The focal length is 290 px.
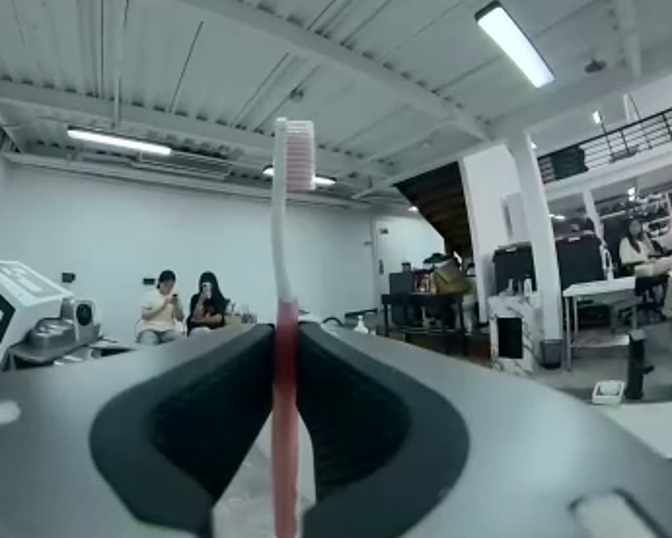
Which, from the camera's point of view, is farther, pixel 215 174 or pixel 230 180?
pixel 230 180

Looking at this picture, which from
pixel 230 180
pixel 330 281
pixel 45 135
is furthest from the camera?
pixel 330 281

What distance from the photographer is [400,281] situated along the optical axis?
16.198ft

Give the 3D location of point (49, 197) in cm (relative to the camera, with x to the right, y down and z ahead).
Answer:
(-404.4, -75.1, 296.5)

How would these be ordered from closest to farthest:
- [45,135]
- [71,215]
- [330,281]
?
[45,135], [71,215], [330,281]

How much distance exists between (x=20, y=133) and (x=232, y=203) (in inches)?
137.39

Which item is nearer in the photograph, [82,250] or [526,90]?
[526,90]

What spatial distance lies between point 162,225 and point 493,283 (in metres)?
4.938

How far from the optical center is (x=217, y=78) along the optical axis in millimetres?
2113

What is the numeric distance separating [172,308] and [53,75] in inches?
107.66

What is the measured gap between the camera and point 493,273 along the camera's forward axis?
13.656ft

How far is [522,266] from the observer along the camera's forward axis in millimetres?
3519

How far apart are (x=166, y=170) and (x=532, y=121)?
4.947m

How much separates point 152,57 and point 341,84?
1.753 metres

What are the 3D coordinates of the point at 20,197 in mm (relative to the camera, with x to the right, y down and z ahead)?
(-4393, -682, 2691)

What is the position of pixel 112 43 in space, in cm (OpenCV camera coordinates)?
(-174.3, -166.8, 143.4)

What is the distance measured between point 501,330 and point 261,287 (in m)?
3.541

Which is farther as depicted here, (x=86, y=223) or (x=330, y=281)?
(x=330, y=281)

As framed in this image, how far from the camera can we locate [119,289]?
3648 millimetres

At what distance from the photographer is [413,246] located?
20.568ft

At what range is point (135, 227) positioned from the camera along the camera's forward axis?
3.771 meters

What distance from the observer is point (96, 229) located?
3.420 metres

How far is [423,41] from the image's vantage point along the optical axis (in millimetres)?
1890
